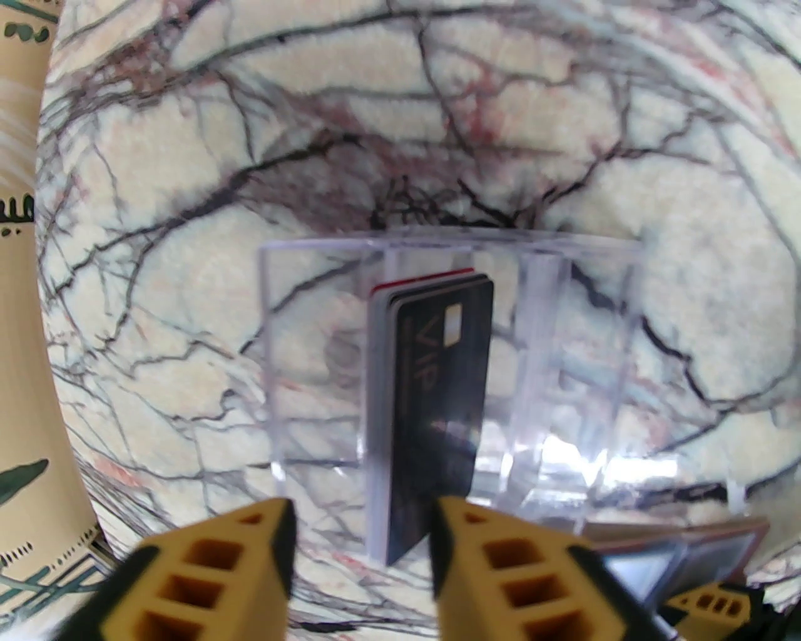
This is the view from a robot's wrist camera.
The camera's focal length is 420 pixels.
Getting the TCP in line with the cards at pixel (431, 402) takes 2.5cm right and 0.9cm up.
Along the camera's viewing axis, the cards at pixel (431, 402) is 11.1cm out.
